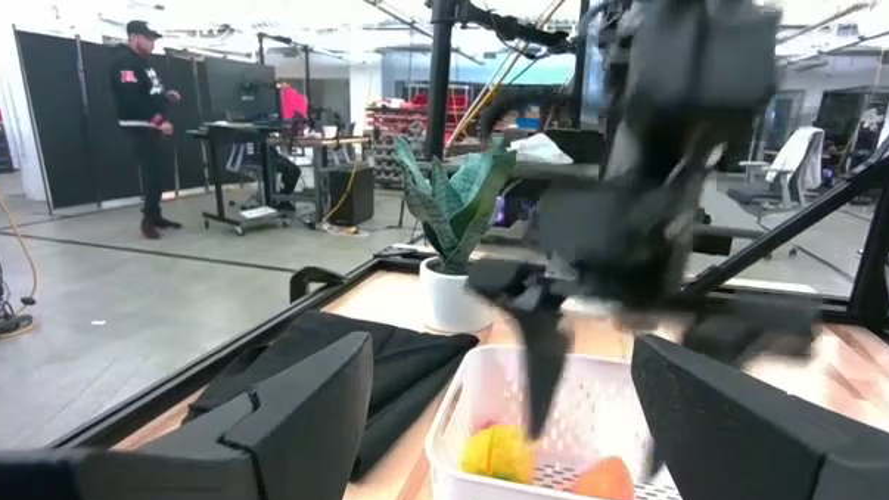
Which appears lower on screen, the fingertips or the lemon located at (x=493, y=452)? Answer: the lemon located at (x=493, y=452)
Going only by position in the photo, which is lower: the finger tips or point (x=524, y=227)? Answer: the finger tips
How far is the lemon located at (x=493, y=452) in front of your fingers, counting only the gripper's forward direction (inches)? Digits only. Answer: 6.8
